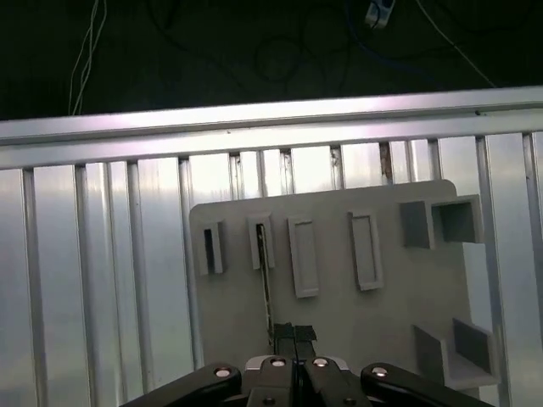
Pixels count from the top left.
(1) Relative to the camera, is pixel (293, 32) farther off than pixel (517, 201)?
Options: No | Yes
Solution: Yes
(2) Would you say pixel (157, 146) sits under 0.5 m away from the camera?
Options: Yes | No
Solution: Yes
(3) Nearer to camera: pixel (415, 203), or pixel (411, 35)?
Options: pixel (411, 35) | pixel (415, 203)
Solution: pixel (415, 203)
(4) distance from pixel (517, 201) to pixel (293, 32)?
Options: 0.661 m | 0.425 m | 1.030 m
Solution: 1.030 m
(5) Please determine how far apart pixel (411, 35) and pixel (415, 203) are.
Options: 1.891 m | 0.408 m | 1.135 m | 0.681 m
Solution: 1.135 m
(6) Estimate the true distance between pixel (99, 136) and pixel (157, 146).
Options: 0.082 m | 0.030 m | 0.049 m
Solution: 0.049 m
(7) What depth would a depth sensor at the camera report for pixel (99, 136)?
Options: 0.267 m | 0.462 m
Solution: 0.267 m
